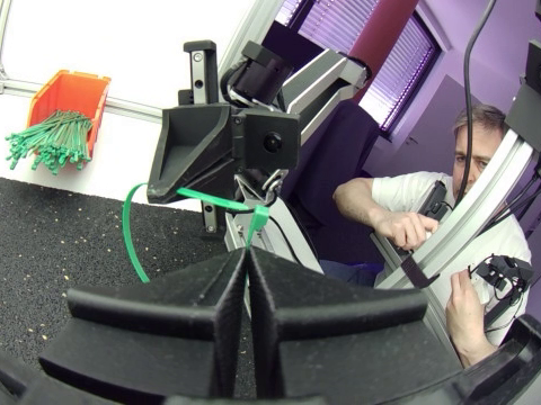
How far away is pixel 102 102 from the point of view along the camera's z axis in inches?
15.01

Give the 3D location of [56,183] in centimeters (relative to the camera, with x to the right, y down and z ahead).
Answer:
(-36.8, -2.5, 32.8)

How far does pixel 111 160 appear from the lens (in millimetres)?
454

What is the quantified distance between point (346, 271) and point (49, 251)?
2.694 ft

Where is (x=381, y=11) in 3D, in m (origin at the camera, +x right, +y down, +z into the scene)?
(1.143, -1.805, 1.790)

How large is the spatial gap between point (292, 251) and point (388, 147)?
144.85 inches

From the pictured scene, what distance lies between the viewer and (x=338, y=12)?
2149 mm

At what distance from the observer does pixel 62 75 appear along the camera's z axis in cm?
38.5

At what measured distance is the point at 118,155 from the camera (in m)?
0.476

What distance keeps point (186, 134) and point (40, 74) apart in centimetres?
69.6

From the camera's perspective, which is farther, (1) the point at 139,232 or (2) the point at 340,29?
(2) the point at 340,29

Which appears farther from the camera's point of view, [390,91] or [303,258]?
[390,91]

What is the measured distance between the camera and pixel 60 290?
0.224 meters

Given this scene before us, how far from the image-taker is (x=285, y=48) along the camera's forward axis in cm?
158.1

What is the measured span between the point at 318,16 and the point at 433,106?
2.125 meters

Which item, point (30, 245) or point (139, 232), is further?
point (139, 232)

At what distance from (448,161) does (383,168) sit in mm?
1066

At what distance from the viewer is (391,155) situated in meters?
3.561

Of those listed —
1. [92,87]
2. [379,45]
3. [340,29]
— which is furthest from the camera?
[340,29]

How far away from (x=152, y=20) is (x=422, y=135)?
12.099 feet

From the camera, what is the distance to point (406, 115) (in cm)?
340.0

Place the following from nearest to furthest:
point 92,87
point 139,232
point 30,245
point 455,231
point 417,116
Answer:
point 455,231, point 30,245, point 139,232, point 92,87, point 417,116

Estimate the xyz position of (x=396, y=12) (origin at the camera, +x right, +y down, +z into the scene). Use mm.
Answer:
(1283, -1780, 1736)
